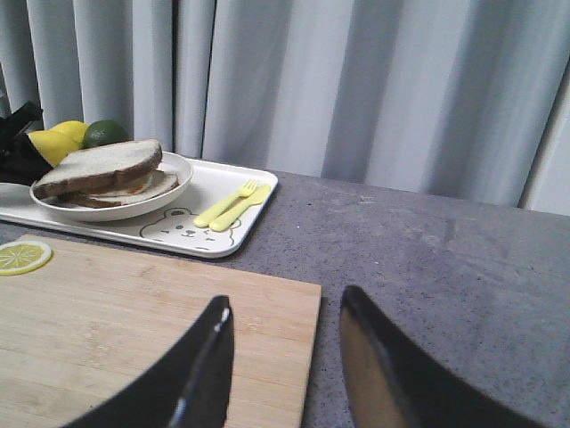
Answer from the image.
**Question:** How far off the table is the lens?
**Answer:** Roughly 27.2 cm

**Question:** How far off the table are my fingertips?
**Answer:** Roughly 19.5 cm

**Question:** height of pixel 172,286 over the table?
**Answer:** Roughly 1.6 cm

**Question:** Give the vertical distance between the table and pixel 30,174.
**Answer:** Roughly 4.8 cm

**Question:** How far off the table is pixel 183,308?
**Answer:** Roughly 1.5 cm

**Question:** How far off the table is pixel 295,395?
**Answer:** Roughly 1.7 cm

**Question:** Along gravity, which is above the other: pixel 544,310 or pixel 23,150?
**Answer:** Pixel 23,150

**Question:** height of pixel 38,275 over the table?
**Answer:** Roughly 1.6 cm

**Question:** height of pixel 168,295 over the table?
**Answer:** Roughly 1.6 cm

